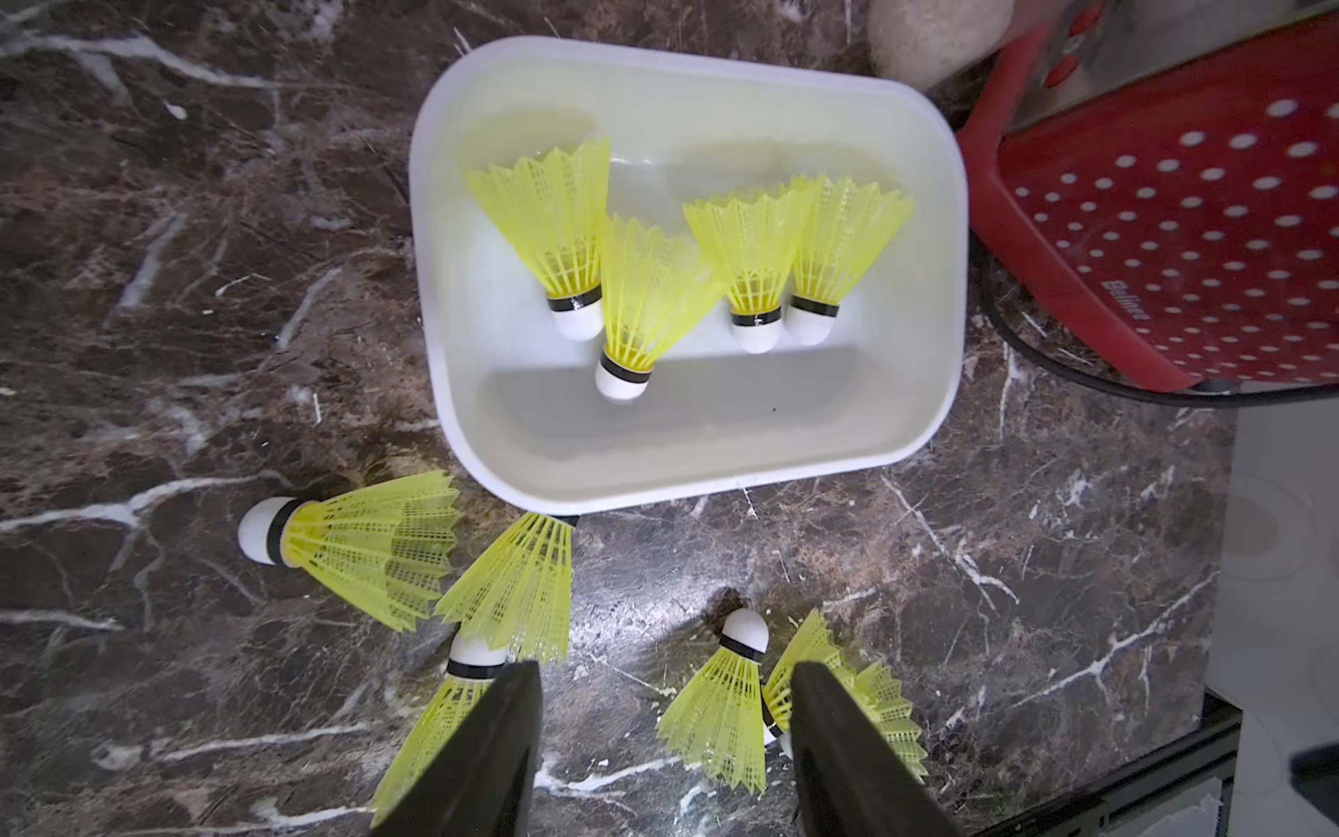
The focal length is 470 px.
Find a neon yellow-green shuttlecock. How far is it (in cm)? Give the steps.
Pixel: (662, 286)
Opposite edges: (604, 307), (709, 311)
Size in pixels = √((709 - 604)² + (311 - 307)²) = 105 px
True size ≈ 4.7 cm
Distance from the camera = focal length · true size / size in pixels = 470 · 4.7 / 105 = 21.0 cm
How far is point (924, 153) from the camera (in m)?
0.23
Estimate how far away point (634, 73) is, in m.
0.18
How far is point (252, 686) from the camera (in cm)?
21.7
